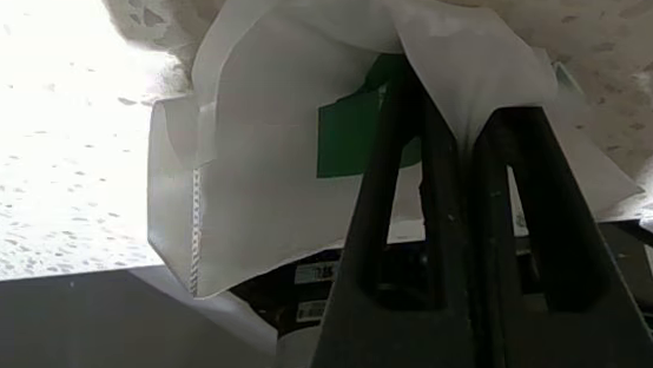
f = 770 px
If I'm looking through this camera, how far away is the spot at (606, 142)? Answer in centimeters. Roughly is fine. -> 15
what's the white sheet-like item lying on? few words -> the pale countertop
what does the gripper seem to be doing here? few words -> handling a white paper or plastic item
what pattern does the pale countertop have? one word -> speckled
